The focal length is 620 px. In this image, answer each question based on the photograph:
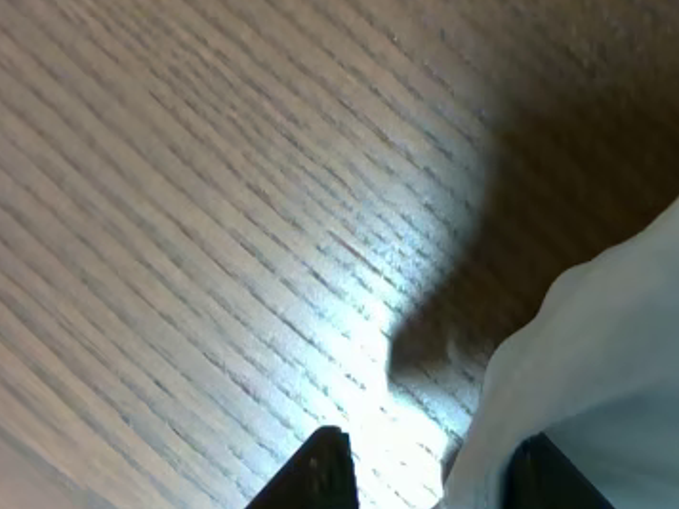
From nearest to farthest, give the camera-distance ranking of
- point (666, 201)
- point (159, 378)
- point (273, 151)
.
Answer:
point (666, 201)
point (273, 151)
point (159, 378)

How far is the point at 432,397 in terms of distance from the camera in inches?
4.28

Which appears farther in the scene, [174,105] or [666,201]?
[174,105]

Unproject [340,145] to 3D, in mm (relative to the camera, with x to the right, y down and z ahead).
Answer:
(1, -18, 103)

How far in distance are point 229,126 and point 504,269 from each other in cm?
5.3

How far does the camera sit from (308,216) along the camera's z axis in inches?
4.27

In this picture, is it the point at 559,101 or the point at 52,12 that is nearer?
the point at 559,101

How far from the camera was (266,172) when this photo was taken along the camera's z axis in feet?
0.358

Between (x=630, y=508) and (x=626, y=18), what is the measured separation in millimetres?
77

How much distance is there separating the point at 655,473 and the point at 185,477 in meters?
0.091

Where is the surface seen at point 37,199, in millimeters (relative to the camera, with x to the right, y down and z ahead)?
(-57, -11, 128)

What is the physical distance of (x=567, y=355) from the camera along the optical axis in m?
0.093

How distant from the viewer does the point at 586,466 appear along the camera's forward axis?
0.096 metres

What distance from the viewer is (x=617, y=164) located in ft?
0.290

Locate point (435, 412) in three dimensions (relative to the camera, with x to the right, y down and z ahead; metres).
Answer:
(0.017, 0.028, 0.109)

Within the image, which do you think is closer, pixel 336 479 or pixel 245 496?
pixel 336 479

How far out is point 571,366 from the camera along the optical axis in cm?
9.3

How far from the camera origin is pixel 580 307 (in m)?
0.092

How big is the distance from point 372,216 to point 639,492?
6.3cm

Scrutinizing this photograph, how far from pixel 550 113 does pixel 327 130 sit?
0.036 meters

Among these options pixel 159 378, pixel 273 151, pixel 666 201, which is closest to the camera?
pixel 666 201

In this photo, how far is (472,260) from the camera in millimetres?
100
